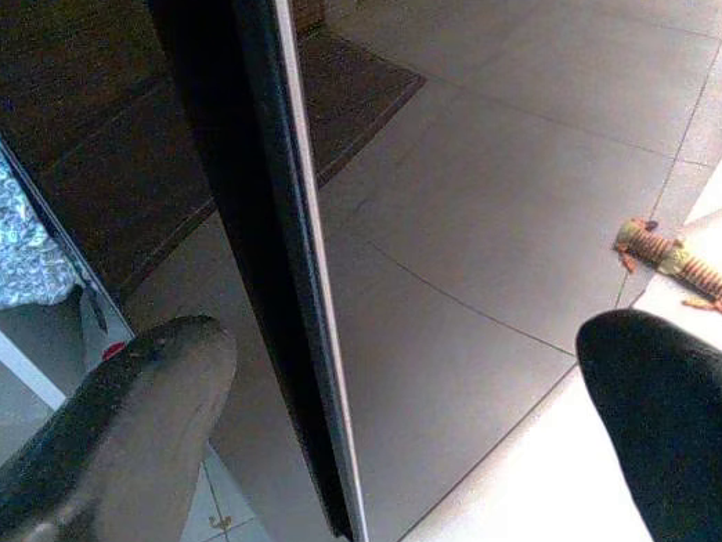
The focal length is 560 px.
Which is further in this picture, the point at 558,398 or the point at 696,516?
the point at 558,398

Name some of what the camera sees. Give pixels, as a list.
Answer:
- tiles (486, 226)

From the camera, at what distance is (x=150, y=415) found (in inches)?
2.77

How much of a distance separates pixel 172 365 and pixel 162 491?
17mm

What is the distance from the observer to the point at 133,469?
0.065 m

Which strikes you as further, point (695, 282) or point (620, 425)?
point (695, 282)

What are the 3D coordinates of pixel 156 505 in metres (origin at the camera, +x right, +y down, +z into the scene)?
(-0.026, 0.030, 0.071)

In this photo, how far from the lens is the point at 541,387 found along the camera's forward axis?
0.704 m

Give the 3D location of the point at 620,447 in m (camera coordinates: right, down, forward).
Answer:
(0.042, 0.029, 0.089)

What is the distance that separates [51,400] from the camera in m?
0.552

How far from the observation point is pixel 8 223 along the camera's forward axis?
1.090 ft

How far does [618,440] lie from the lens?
90 millimetres

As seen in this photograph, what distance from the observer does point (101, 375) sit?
0.075m

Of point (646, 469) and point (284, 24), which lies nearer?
point (646, 469)

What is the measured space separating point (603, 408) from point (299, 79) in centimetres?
9.2

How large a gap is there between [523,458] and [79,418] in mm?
754

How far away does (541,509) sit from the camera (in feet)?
2.282
